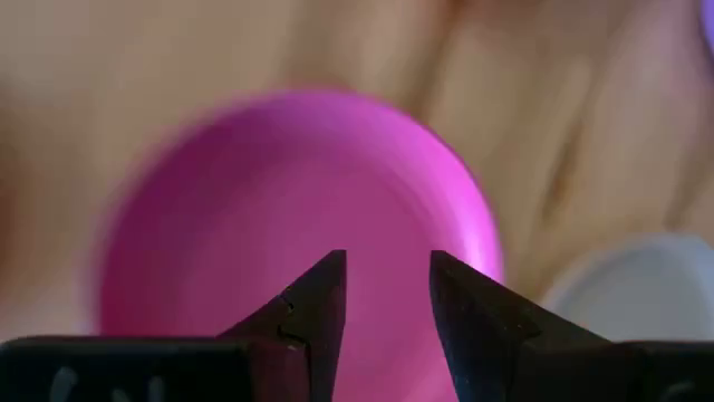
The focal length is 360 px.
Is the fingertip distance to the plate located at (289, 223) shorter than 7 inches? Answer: yes
